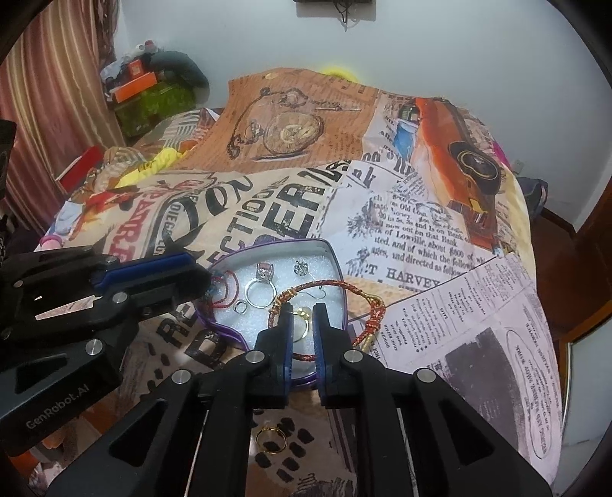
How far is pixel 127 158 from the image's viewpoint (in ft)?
2.279

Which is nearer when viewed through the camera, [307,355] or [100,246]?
[307,355]

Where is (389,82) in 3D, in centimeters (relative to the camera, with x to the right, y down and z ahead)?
(48.2, -90.2, 94.2)

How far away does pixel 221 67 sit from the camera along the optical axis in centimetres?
112.0

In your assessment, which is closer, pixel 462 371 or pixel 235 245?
pixel 462 371

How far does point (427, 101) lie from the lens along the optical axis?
49.8 cm

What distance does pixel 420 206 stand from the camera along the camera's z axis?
221 mm

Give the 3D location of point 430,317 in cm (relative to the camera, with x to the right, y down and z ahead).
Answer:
(9.9, 4.9, 15.3)

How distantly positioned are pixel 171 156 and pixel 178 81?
3.767 feet

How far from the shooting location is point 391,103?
1.767 feet

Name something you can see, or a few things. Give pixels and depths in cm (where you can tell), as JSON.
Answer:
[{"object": "thin red string", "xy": [226, 293]}, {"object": "gold ring", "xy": [304, 315]}, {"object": "silver ring", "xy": [261, 293]}, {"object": "bedspread", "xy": [440, 249], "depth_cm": 18.7}, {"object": "little silver earring", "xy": [301, 268], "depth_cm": 16.2}, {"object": "heart-shaped tin", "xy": [337, 268], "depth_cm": 15.1}]

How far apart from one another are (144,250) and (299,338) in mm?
204

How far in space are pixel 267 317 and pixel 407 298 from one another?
0.345 feet

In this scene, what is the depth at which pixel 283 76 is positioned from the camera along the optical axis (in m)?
0.482

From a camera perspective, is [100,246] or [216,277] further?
[100,246]

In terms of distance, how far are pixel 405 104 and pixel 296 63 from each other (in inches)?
34.22

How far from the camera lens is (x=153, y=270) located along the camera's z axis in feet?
0.316

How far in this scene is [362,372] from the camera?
6.7cm
